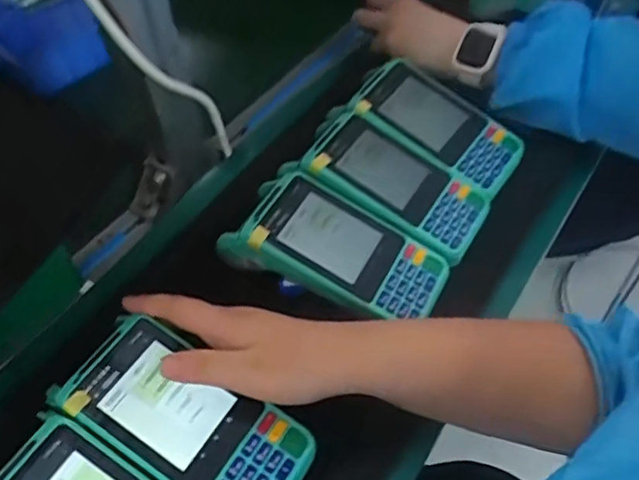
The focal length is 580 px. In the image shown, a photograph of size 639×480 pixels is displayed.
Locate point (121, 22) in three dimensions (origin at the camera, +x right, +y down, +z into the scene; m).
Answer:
(-0.139, -0.152, 0.408)

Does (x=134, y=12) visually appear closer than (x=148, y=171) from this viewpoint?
Yes

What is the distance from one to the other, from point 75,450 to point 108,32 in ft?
0.917

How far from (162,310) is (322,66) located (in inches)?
20.05

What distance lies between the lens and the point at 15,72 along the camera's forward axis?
2.110ft

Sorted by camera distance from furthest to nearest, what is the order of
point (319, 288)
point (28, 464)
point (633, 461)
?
point (319, 288) > point (28, 464) > point (633, 461)

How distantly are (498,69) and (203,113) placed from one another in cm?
26.2

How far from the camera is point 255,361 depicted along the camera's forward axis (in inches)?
13.26

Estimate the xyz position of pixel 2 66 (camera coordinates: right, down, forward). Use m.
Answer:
(-0.350, -0.192, 0.644)

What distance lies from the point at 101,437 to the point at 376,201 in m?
0.259

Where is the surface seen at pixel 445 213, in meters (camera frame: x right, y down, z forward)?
(0.102, -0.022, 0.472)

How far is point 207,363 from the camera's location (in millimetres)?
331

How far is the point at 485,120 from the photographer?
1.753ft

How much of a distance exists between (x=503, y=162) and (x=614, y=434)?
299mm

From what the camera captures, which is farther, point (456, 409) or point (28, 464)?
point (456, 409)

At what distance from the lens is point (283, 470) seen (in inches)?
13.72

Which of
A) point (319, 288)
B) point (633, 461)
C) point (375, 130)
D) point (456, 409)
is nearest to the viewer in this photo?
point (633, 461)

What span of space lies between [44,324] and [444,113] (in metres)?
0.383

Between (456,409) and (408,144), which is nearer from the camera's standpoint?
(456,409)

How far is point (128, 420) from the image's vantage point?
349 mm

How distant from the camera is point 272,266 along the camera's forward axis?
436 millimetres

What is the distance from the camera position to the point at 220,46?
1.199 meters

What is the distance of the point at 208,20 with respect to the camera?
119.1 centimetres
